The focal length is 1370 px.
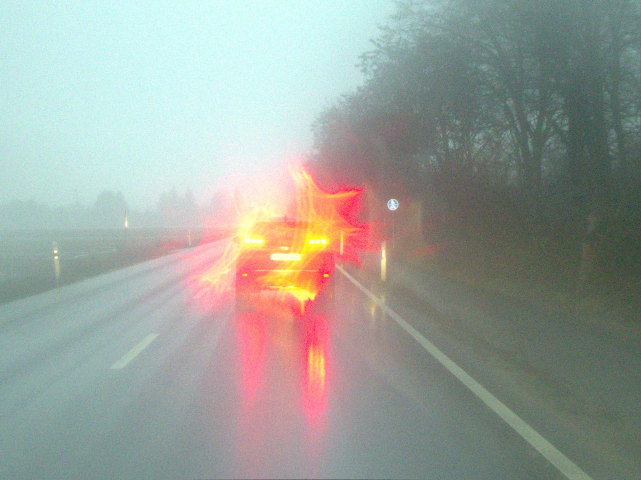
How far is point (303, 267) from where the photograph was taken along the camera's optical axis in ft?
75.4

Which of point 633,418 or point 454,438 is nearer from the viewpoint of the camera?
point 454,438

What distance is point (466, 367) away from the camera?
46.5ft

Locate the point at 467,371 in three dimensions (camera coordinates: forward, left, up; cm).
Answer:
(1411, -150, -134)

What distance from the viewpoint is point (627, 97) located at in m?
45.9

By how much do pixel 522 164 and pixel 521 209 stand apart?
130 cm

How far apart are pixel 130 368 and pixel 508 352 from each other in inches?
190

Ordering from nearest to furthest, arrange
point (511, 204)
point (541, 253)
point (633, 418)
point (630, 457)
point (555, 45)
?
point (630, 457) → point (633, 418) → point (541, 253) → point (511, 204) → point (555, 45)

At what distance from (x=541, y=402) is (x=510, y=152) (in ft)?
99.9

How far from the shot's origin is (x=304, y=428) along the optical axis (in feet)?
74.7

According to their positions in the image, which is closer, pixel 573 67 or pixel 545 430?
pixel 545 430

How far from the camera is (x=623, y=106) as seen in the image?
1818 inches

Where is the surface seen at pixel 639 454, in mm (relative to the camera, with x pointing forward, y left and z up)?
(9660, -2237, -1496)

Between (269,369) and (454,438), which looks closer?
(454,438)

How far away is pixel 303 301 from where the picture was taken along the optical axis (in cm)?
2318

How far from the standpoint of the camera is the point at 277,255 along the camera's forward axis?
22.9 metres

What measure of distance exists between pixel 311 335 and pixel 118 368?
30.7 ft

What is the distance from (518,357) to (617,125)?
32.3 meters

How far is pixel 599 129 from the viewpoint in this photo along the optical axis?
154ft

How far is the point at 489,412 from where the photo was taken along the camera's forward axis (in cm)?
1148

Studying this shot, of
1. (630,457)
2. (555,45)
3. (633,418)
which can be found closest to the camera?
(630,457)

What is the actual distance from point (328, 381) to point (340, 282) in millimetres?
1653

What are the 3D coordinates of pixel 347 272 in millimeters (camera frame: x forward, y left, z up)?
(23112, -458, -538)
